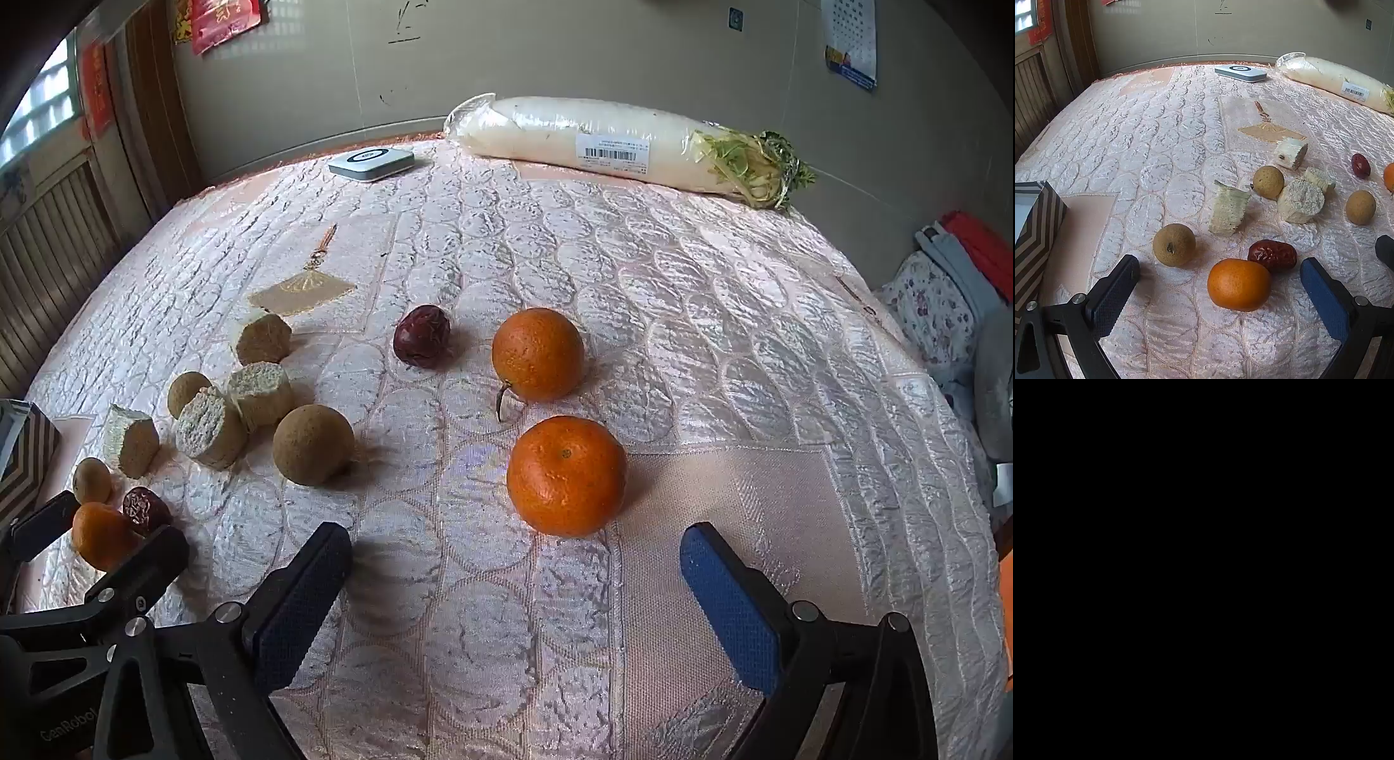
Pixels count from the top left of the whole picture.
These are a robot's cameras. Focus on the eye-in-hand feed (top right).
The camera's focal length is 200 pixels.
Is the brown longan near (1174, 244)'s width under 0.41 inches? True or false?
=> False
